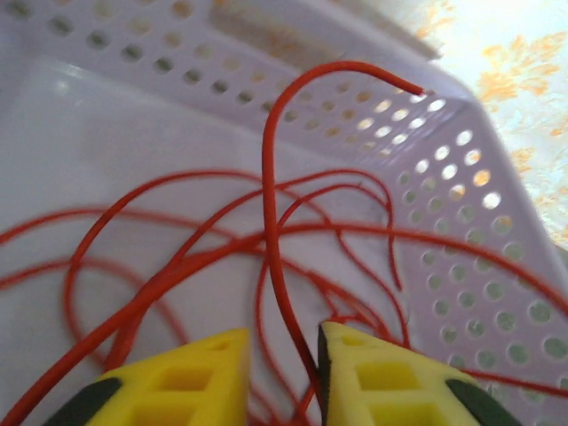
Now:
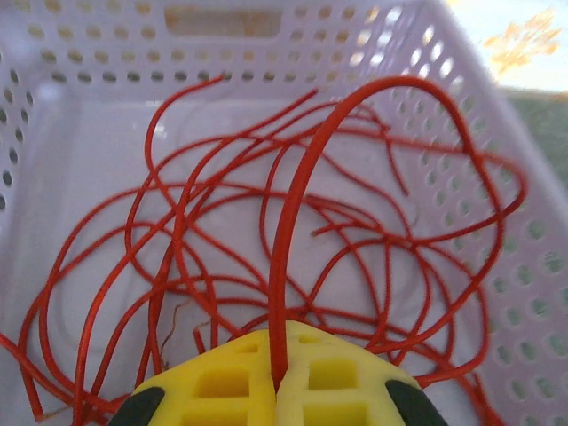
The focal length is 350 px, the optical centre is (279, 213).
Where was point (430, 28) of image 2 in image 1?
[468, 133]
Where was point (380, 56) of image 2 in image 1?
[404, 137]
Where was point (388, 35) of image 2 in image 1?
[422, 121]
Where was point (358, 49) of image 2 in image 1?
[390, 123]
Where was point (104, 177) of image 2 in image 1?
[51, 175]
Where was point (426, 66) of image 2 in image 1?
[453, 167]
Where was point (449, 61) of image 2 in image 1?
[485, 173]
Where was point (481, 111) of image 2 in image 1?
[517, 238]
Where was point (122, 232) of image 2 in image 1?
[62, 270]
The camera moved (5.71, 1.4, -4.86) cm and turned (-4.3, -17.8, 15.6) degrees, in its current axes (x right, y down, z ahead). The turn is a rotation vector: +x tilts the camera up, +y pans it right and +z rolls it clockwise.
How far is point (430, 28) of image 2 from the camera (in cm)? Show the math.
Same point in image 1: (468, 133)
Lens distortion: small
Without the rotation = (468, 133) rotated by (4.3, 17.8, -15.6) degrees = (606, 0)
Parallax in x = 606 - 430 = 176 px
Pixels from centre = 606 - 279 = 327 px
Depth = (focal length · move right - pixels from centre · move ahead) / parallax = (350 · 5.71 - 327 · (-4.86)) / 176 = (1998.5 - (-1589.22)) / 176 = 3587.72 / 176 = 20.4 cm
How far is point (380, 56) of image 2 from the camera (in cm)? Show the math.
Same point in image 1: (404, 137)
Lens distortion: small
Without the rotation = (404, 137) rotated by (4.3, 17.8, -15.6) degrees = (514, 39)
Parallax in x = 514 - 380 = 134 px
Pixels from centre = 514 - 279 = 235 px
Depth = (focal length · move right - pixels from centre · move ahead) / parallax = (350 · 5.71 - 235 · (-4.86)) / 134 = (1998.5 - (-1142.1)) / 134 = 3140.6 / 134 = 23.4 cm
